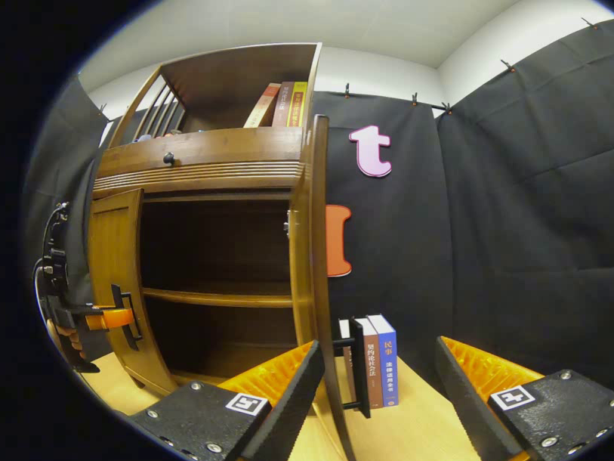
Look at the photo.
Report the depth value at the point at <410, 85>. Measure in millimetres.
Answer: 1761 mm.
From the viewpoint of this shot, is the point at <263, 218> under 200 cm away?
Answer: Yes.
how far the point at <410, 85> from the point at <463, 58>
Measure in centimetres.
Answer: 67.7 cm.
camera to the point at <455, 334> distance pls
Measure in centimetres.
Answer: 89.4 cm.
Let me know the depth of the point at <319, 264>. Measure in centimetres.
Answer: 16.1 cm.
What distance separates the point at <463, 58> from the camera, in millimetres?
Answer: 1373 mm.
